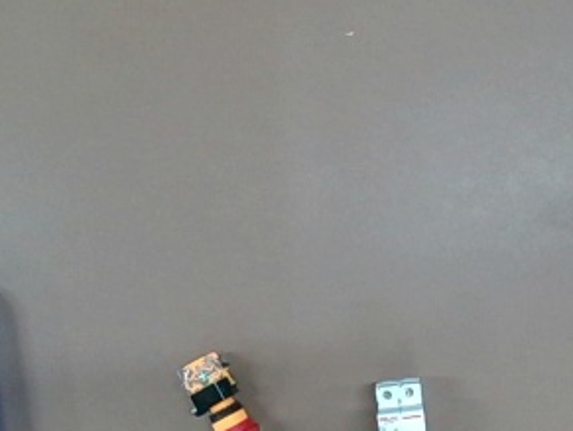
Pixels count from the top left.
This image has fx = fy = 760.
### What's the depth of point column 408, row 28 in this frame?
25.1 in

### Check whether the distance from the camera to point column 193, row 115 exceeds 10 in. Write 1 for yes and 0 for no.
1

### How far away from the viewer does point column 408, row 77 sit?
25.1 in

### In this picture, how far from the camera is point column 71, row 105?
26.8 in

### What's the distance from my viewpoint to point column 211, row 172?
25.9 in

